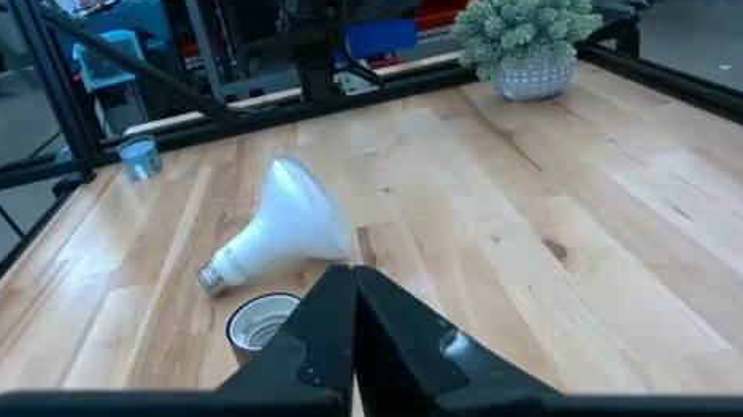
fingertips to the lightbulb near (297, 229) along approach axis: 253 mm
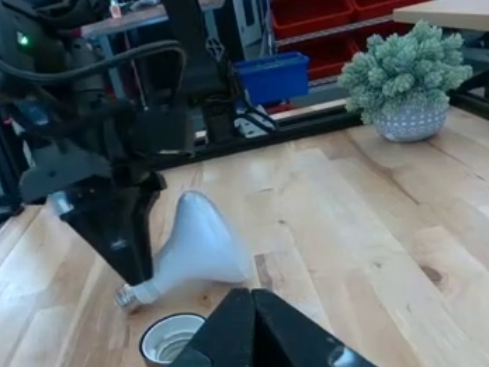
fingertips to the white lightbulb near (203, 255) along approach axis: 254 mm
